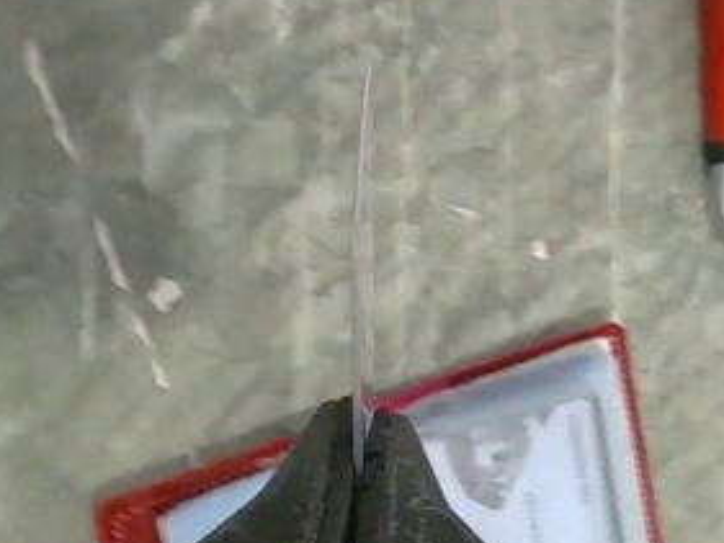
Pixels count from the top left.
### What's the camera's distance to the thin credit card located at <367, 227> (cm)? Answer in a sentence.
The camera is separated from the thin credit card located at <367, 227> by 28.7 cm.

### From the point at <707, 405>, how far is the thin credit card located at <367, 227> (cm)? Answer in a sentence.
The distance separating the point at <707, 405> and the thin credit card located at <367, 227> is roughly 13.7 cm.

### Can you tell how far the point at <194, 482> is from the camera (cm)? Answer in a sentence.
The distance from the camera to the point at <194, 482> comes out to 25.7 cm.

### Give the depth of the point at <3, 410> relative to the camera. Answer in cm. Answer in a sentence.
From the lens, the point at <3, 410> is about 24.2 cm away.

### How far is the point at <197, 191> from the point at <194, 482> (cm)? Answer in a sentence.
The distance separating the point at <197, 191> and the point at <194, 482> is roughly 6.8 cm.

### From where the camera sits, does the point at <707, 405> lie nearer than the point at <377, 19>? Write 1 for yes and 0 for no.
0

